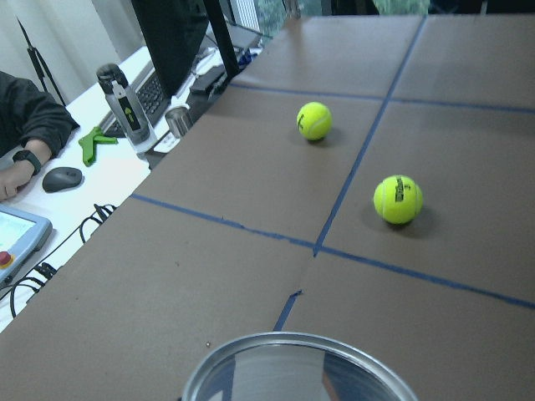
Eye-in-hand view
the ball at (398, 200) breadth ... 6.7 centimetres
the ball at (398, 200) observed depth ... 54.7 centimetres
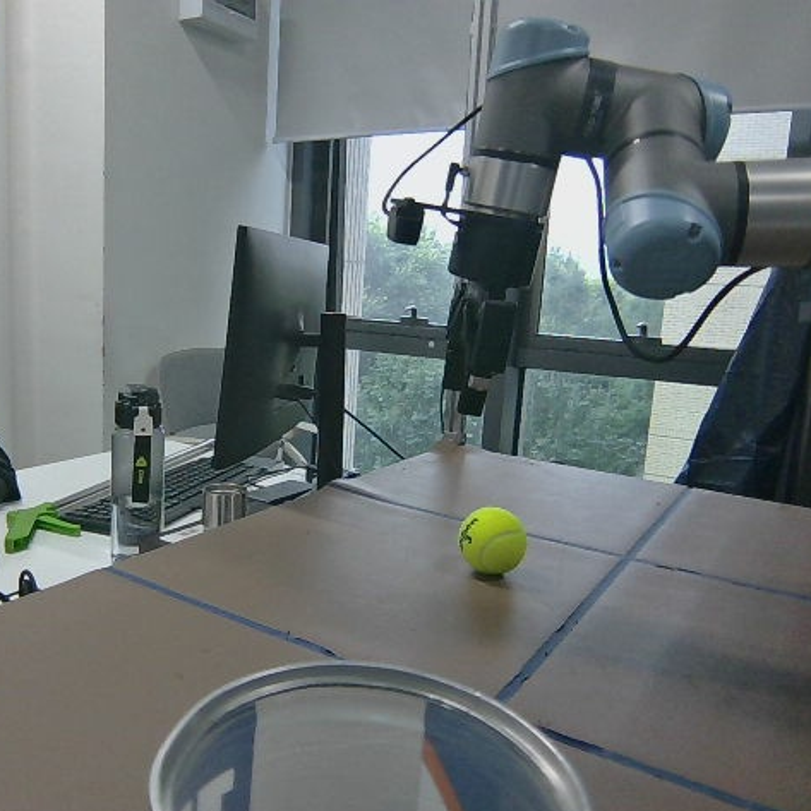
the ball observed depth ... 78.6 centimetres
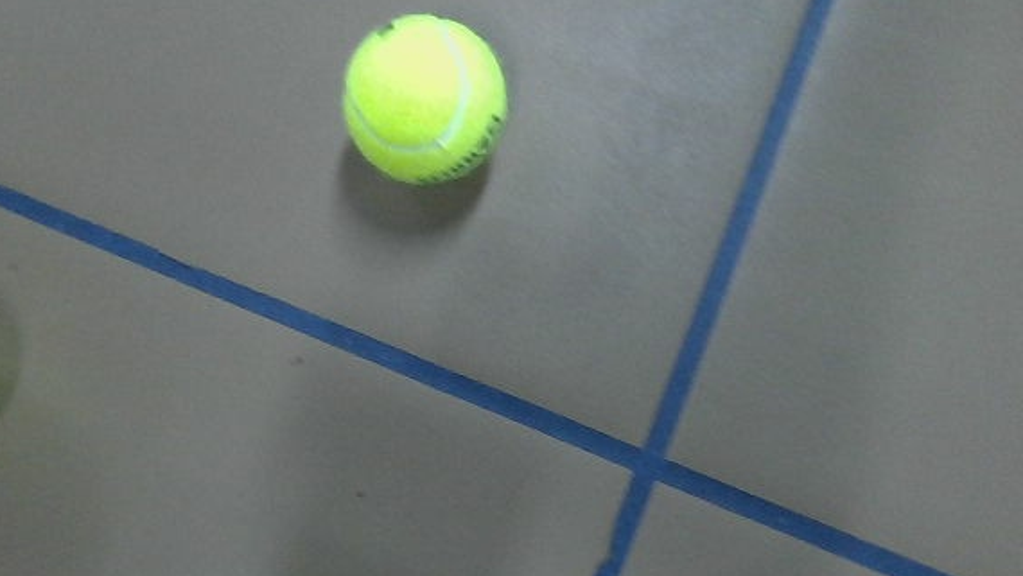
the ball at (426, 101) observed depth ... 31.6 centimetres
